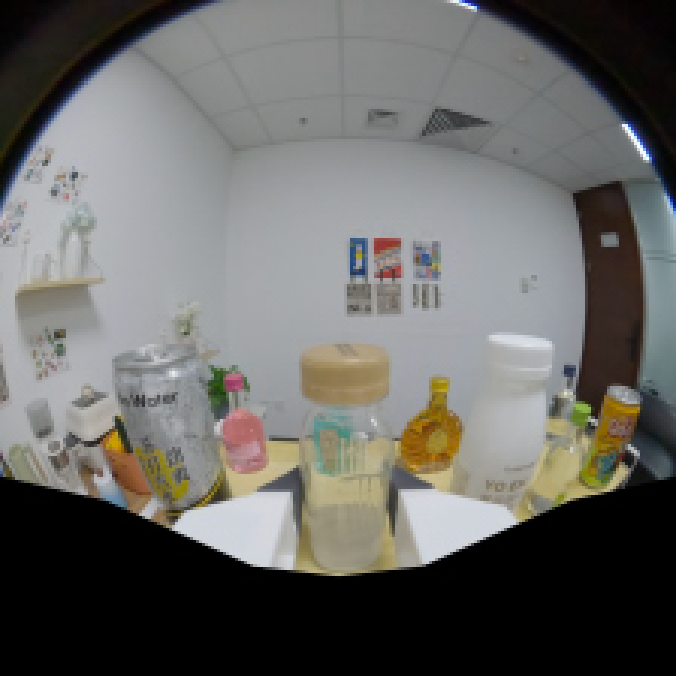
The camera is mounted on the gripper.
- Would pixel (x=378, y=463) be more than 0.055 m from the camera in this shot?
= yep
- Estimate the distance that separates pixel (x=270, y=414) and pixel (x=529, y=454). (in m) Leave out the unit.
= 2.17
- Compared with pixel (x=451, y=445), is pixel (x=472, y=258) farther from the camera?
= yep
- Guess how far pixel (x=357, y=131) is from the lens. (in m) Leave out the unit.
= 1.58
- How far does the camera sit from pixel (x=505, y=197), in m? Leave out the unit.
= 1.72
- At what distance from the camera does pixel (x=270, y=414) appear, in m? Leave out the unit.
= 2.09
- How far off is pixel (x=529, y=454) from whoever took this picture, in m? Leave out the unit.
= 0.10
